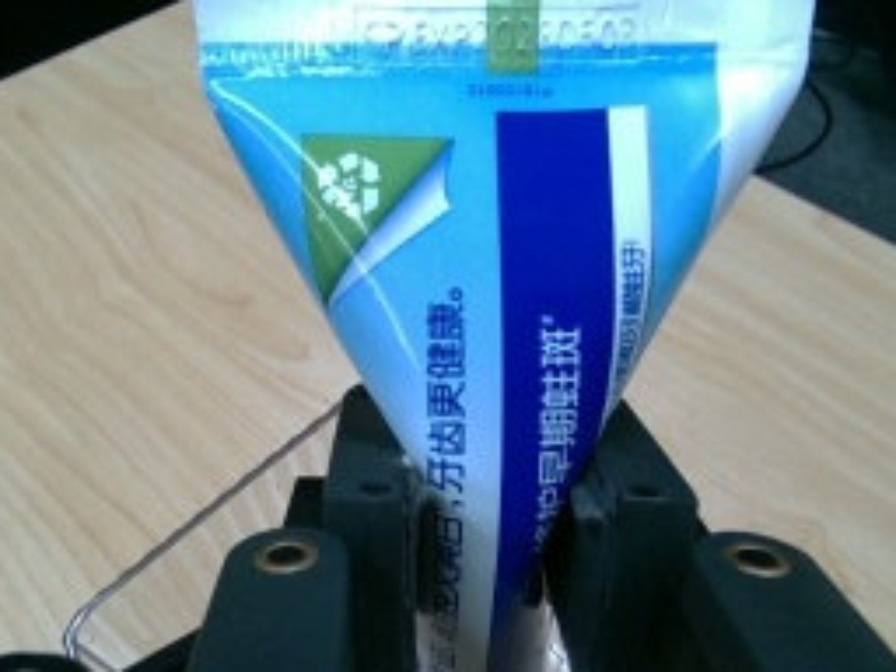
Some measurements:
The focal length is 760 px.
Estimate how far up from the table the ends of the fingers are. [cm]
approximately 15.0cm

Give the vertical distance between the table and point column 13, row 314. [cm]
approximately 0.0cm

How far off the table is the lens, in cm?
approximately 24.7cm

